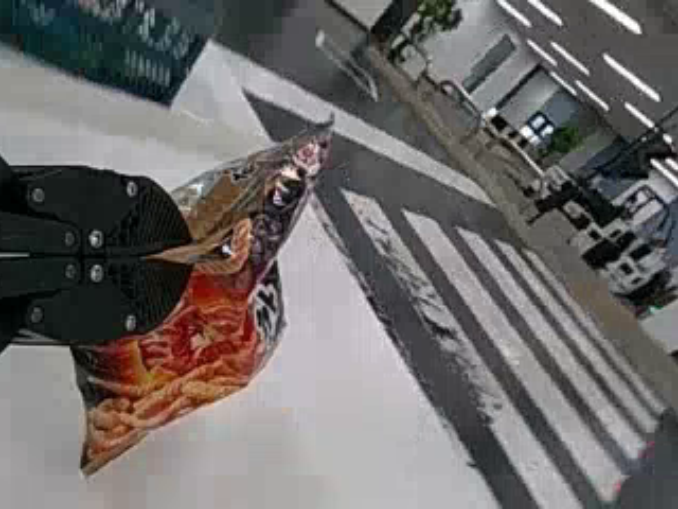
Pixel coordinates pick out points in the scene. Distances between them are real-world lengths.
Between the point at x=615, y=259 and the point at x=378, y=365, the distance is 8.9 m.
Judging by eye, the point at x=465, y=200 is 5.4 m from the camera.
Looking through the camera, the point at x=272, y=367 is about 0.4 m away.
The camera sees the point at x=607, y=285 at a depth of 7.6 m.
Depth-wise, of the point at x=378, y=365 and the point at x=651, y=361, the nearer is the point at x=378, y=365.
The point at x=615, y=259 appears at a camera distance of 8.1 m.
From the viewpoint of this photo, the point at x=617, y=340 is 5.9 m away.
The straight-line distance between the point at x=651, y=361 and the point at x=272, y=367 is 7.0 m.
